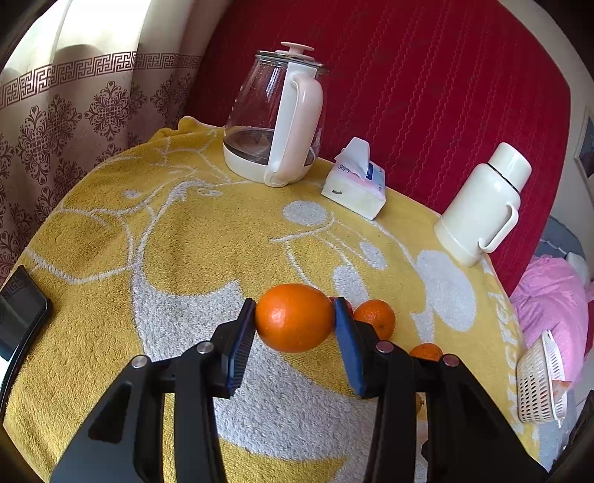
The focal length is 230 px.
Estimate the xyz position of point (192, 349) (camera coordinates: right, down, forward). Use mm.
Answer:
(-38, 39, 73)

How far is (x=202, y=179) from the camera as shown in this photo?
272 mm

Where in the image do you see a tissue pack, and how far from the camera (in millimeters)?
(355, 186), 315 millimeters

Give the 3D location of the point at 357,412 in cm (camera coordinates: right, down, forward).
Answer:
(4.8, 12.7, 13.5)

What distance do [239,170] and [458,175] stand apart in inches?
31.05

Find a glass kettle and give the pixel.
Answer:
(275,115)

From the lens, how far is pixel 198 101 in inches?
26.92

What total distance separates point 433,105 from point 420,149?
0.183 metres

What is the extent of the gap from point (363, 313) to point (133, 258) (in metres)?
0.200

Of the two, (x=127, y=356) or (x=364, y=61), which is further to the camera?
(x=364, y=61)

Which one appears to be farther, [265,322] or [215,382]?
[265,322]

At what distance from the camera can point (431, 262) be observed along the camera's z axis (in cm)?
30.8

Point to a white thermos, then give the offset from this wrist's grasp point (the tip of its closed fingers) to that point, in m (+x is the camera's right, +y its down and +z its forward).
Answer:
(483, 204), offset (0.330, -0.105, 0.164)

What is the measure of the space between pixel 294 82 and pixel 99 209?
0.254 m

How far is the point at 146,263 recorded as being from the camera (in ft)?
0.544

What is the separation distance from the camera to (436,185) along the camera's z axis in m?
0.692

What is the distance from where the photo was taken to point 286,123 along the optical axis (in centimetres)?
23.2

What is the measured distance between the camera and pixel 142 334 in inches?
5.06

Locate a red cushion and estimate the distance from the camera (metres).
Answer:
(427,74), 0.528 metres

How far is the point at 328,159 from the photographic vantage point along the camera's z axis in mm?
712

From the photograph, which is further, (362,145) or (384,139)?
(384,139)
